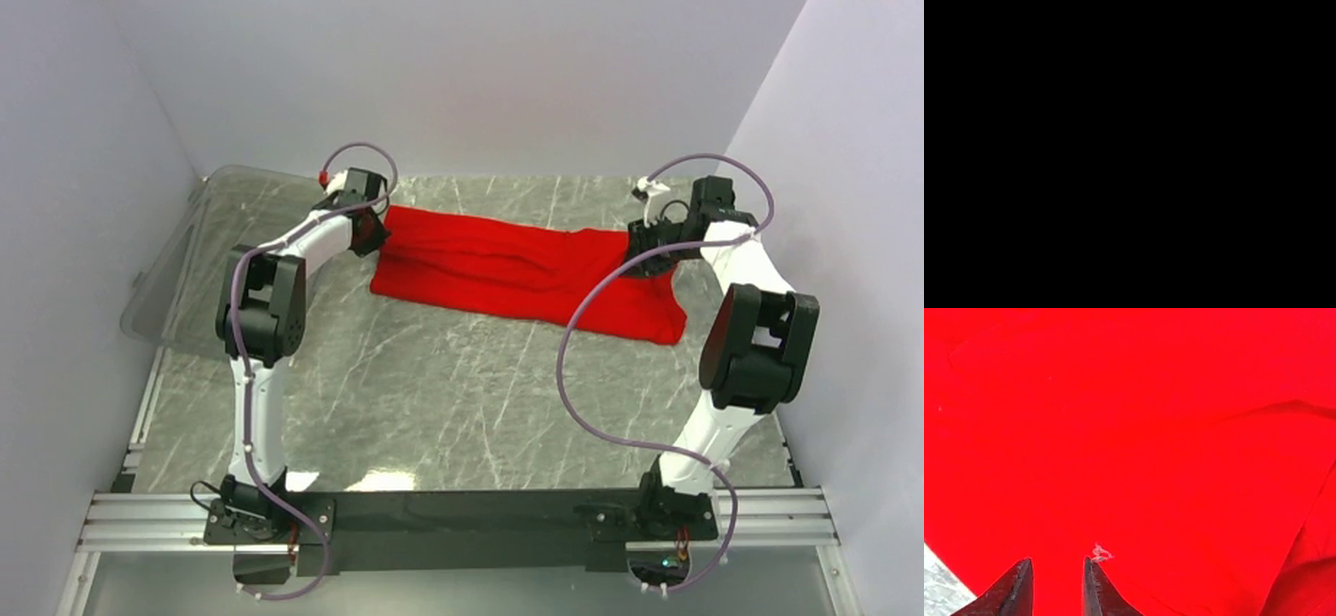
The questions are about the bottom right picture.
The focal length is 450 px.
Query: What lateral correction lines the TCP up with the red cloth @ (1131,396)?
Result: Right: 33 millimeters
Query: If the gripper moves 60 millimeters in the direction it points, is it still short of the red cloth @ (1131,396), or not? Yes or no?
Result: Yes
